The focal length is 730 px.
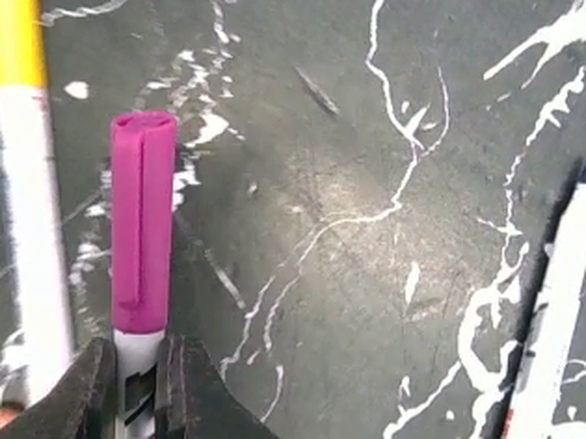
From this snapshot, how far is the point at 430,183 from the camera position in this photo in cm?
20.0

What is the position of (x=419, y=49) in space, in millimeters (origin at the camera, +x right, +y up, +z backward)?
(32, 43, -198)

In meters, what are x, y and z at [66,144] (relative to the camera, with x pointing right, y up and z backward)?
(-0.060, 0.020, -0.190)

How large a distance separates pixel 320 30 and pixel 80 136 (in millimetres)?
68

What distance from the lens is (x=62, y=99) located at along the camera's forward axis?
18.9 centimetres

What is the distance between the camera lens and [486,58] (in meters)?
0.200

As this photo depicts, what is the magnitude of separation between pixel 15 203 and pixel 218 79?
0.062 m

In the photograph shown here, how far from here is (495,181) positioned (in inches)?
7.95

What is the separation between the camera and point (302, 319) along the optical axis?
19.8 cm

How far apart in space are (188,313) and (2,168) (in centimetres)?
6.3

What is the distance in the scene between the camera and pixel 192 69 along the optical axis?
193 millimetres

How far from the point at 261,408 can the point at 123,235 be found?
8.6cm

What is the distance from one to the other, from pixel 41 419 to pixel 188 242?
105 mm

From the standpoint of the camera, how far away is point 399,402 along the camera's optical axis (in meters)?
0.202

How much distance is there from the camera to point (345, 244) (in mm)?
199

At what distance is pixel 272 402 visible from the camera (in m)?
0.199

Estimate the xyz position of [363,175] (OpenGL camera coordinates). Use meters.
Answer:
(0.018, 0.011, -0.198)

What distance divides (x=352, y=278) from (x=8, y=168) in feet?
0.310
